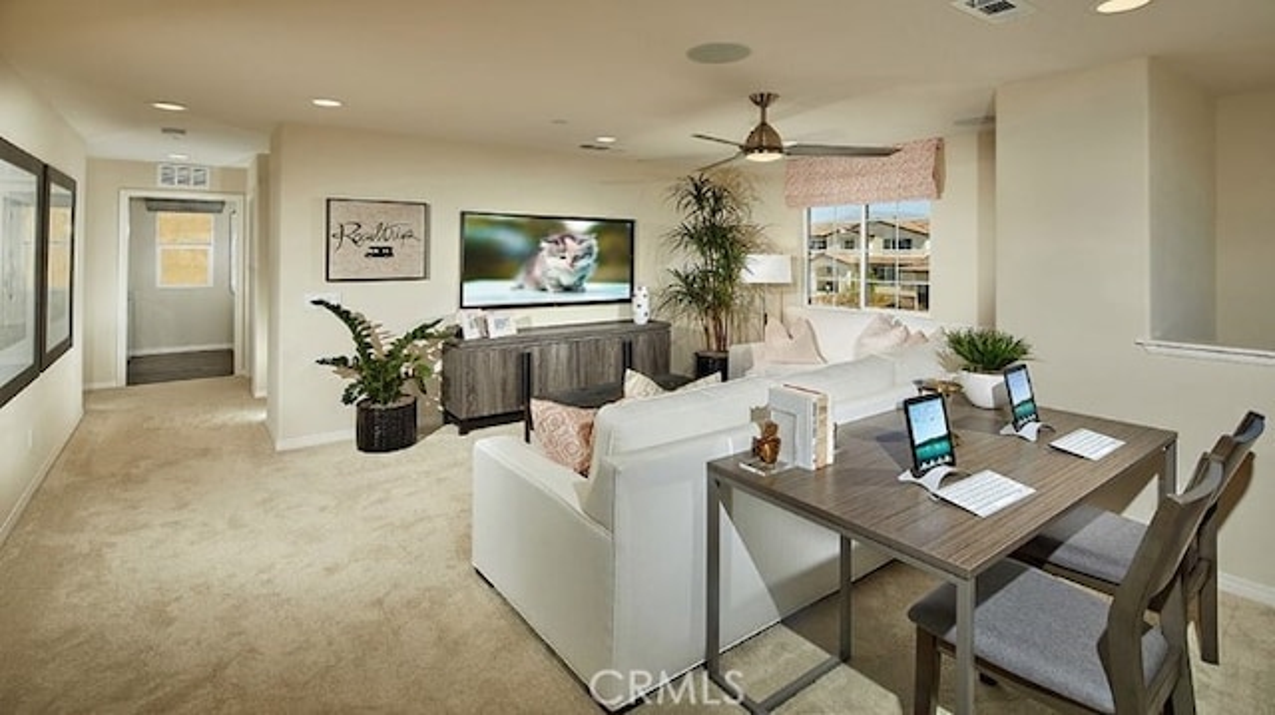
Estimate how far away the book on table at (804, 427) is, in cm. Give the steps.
Opposite edges: (800, 386), (800, 468)
True size ≈ 25.0 cm
Size in the image = 468 - 386 = 82 px
Focal length ≈ 660 px
Distance = focal length * true size / size in the image = 660 * 25.0 / 82 = 201.2 cm
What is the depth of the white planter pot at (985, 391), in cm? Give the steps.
Opposite edges: (960, 389), (1006, 389)
True size ≈ 19.0 cm
Size in the image = 1006 - 960 = 46 px
Distance = focal length * true size / size in the image = 660 * 19.0 / 46 = 272.6 cm
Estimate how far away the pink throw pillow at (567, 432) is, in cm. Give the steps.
Opposite edges: (579, 407), (579, 474)
True size ≈ 25.0 cm
Size in the image = 474 - 407 = 67 px
Distance = focal length * true size / size in the image = 660 * 25.0 / 67 = 246.3 cm
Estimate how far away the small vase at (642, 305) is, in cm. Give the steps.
Opposite edges: (641, 285), (642, 325)
True size ≈ 38.1 cm
Size in the image = sqrt((642 - 641)^2 + (325 - 285)^2) = 40 px
Distance = focal length * true size / size in the image = 660 * 38.1 / 40 = 628.6 cm
